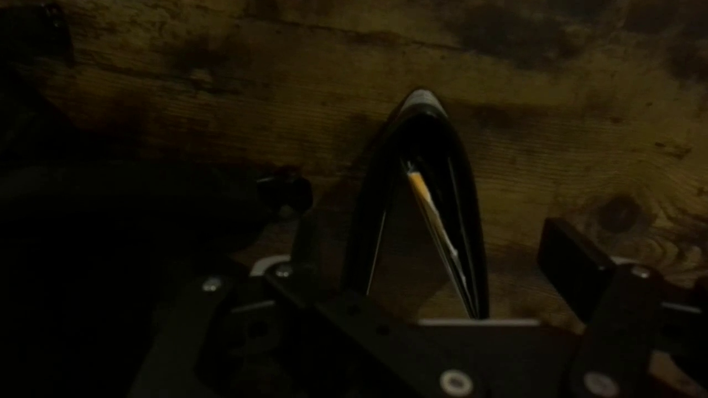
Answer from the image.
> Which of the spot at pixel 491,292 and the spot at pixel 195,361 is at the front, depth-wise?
The spot at pixel 195,361.
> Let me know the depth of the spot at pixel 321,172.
~10.0 inches.
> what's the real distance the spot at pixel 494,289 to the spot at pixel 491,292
~0.1 inches.
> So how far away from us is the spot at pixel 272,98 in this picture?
~9.4 inches.
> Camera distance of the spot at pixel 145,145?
~9.9 inches.
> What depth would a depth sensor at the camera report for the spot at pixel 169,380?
~3.0 inches.
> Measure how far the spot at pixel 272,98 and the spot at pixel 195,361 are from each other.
~7.3 inches.
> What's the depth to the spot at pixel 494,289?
~11.0 inches.
